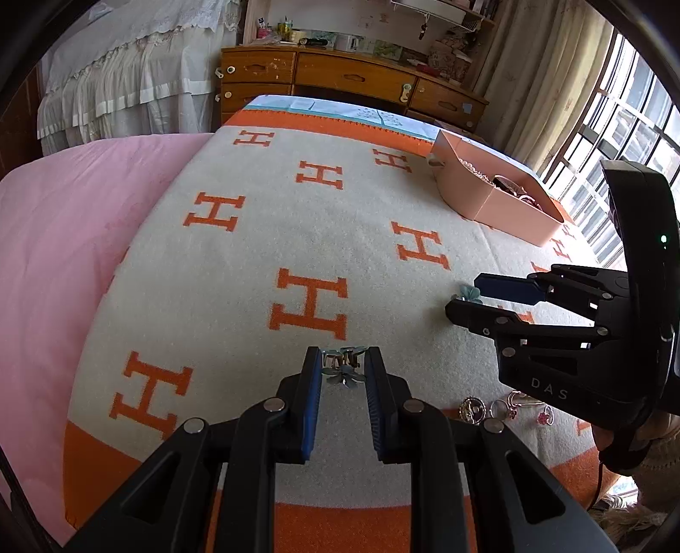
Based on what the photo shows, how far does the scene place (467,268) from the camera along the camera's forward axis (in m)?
0.210

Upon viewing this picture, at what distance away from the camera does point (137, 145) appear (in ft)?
1.575

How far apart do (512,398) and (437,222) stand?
172 millimetres

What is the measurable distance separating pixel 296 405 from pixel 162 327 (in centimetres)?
10.8

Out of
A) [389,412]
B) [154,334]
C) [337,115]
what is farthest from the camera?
[337,115]

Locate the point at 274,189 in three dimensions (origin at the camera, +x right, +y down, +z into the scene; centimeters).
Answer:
(-5.9, -7.9, 22.5)

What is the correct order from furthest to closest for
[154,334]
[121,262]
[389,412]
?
[121,262] > [154,334] > [389,412]

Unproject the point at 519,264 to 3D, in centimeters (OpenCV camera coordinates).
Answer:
(19.2, -1.6, 23.4)

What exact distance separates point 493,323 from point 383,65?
1115mm

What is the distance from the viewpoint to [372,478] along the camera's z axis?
0.345ft

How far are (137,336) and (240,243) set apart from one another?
0.324ft

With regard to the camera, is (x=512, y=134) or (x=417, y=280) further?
(x=512, y=134)

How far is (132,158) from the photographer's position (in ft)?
1.452

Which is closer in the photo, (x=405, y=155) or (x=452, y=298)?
(x=452, y=298)

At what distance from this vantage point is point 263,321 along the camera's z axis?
0.149 meters

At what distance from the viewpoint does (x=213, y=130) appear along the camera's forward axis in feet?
3.641

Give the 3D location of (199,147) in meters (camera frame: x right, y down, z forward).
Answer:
(-0.317, -0.296, 0.487)

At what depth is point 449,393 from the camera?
14.1 cm

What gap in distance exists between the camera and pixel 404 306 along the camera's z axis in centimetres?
17.3

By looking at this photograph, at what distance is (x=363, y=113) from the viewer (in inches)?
16.56

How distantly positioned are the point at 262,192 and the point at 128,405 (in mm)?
197

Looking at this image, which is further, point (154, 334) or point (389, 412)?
point (154, 334)

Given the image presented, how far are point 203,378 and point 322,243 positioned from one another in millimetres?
123
